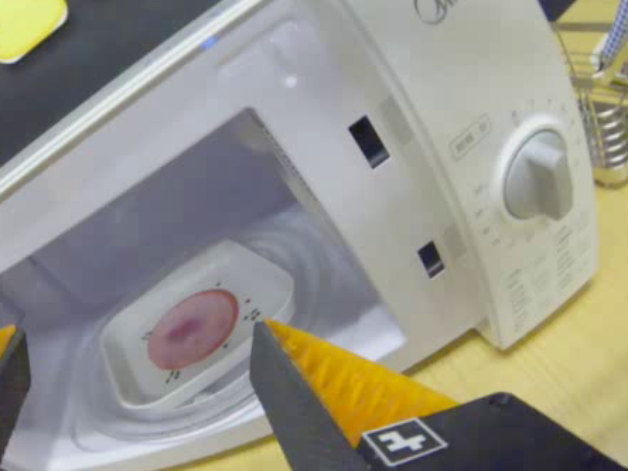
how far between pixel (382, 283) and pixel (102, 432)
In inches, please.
9 in

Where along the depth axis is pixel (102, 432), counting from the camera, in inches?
11 in

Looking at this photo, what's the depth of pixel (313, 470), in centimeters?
10 cm

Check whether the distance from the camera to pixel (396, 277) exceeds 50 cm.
no

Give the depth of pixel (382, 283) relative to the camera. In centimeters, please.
21 cm

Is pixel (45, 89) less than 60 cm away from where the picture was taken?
yes

